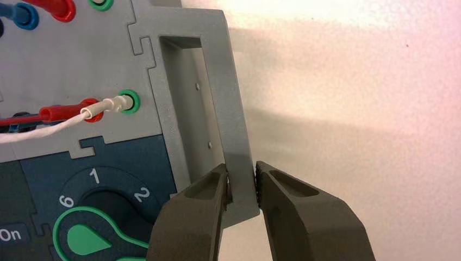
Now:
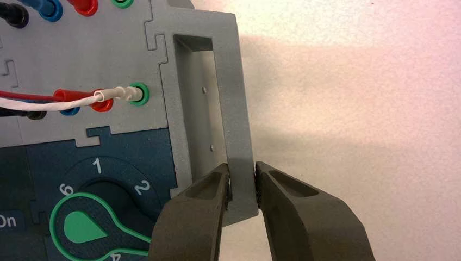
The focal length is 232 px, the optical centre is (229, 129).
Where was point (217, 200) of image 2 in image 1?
on the gripper
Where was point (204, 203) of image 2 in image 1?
on the gripper
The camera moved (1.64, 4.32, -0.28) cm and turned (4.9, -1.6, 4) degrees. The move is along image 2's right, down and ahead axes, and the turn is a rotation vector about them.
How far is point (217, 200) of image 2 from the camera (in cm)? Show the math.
Same point in image 1: it moves with the camera, so can't triangulate
Estimated depth ≈ 8.5 cm
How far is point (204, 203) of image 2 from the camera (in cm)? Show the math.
Same point in image 1: it moves with the camera, so can't triangulate
Estimated depth ≈ 8.3 cm
